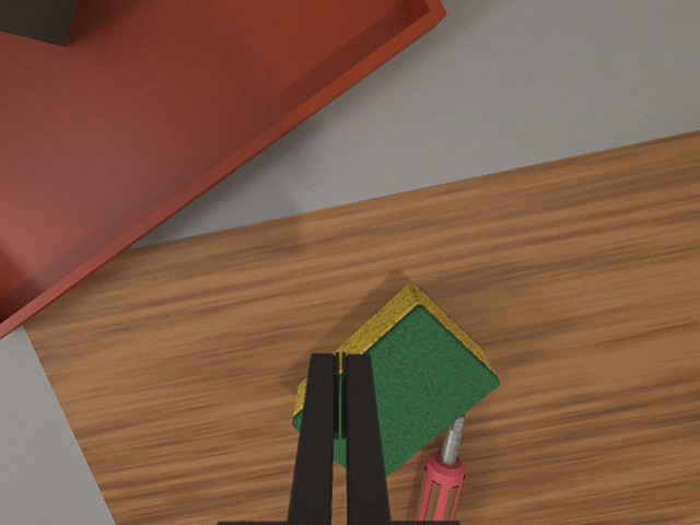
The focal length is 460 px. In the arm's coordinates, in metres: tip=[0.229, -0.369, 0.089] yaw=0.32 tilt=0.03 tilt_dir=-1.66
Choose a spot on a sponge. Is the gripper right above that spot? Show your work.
Sponge: pixel (413, 374)
Where the gripper would land: (343, 275)
Gap right in the picture ≈ 0.037 m
Gap up in the picture ≈ -0.041 m
Picture right, in the arm's axes = (cos(yaw), sin(yaw)) = (cos(0.32), sin(0.32)) = (0.949, 0.315)
Picture up, in the arm's axes = (-sin(yaw), cos(yaw)) = (-0.315, 0.949)
Move = gap right × picture right + gap up × picture up = 0.037 × (0.949, 0.315) + (-0.041) × (-0.315, 0.949) = (0.048, -0.027) m
Target = tip + move = (0.229, -0.369) + (0.048, -0.027) = (0.277, -0.396) m
Length of the move = √(0.048² + (-0.027)²) = 0.055 m
Lined up (within 0.02 m)? 0.055 ≥ 0.02, so no
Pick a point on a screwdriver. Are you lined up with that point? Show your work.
Screwdriver: pixel (443, 479)
Where the gripper would land: (343, 275)
Gap right in the picture ≈ 0.061 m
Gap up in the picture ≈ -0.121 m
Picture right, in the arm's axes = (cos(yaw), sin(yaw)) = (cos(0.32), sin(0.32)) = (0.949, 0.315)
Picture up, in the arm's axes = (-sin(yaw), cos(yaw)) = (-0.315, 0.949)
Move = gap right × picture right + gap up × picture up = 0.061 × (0.949, 0.315) + (-0.121) × (-0.315, 0.949) = (0.096, -0.096) m
Target = tip + move = (0.229, -0.369) + (0.096, -0.096) = (0.325, -0.465) m
Length of the move = √(0.096² + (-0.096)²) = 0.136 m
Lined up (within 0.02 m)? 0.136 ≥ 0.02, so no
